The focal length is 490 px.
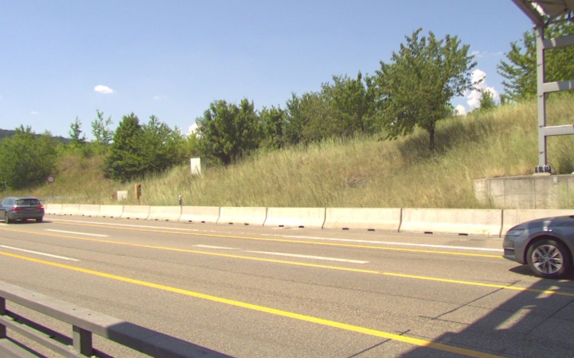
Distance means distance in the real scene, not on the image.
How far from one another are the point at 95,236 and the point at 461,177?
14853mm

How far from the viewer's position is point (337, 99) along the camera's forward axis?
110 ft

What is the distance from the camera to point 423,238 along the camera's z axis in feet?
53.0

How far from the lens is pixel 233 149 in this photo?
1399 inches

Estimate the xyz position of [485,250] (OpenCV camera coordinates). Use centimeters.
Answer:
(506, 178, 1227)

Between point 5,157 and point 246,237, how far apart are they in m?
66.0

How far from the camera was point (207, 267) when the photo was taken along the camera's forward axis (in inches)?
407

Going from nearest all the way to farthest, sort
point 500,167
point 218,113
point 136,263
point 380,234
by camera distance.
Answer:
point 136,263 < point 380,234 < point 500,167 < point 218,113

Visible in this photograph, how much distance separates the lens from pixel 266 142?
52884mm

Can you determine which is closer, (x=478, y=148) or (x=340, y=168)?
(x=478, y=148)

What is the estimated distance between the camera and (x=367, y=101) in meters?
29.6

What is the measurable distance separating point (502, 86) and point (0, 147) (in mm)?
77726

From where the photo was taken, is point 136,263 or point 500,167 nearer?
point 136,263

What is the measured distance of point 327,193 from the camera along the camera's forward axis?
24.7 metres

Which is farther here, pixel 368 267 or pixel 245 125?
pixel 245 125

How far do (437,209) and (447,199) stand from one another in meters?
1.12

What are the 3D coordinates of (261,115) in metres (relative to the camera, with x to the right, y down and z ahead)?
(-2.99, -7.12, 56.54)

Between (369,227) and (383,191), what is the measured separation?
4.61m

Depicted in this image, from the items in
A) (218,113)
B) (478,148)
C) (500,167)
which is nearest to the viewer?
(500,167)

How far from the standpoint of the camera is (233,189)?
29406 mm

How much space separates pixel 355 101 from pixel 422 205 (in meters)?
12.2

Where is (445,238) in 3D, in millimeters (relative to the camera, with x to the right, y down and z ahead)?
(5140, 1885, 15675)

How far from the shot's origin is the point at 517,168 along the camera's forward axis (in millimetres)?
18388
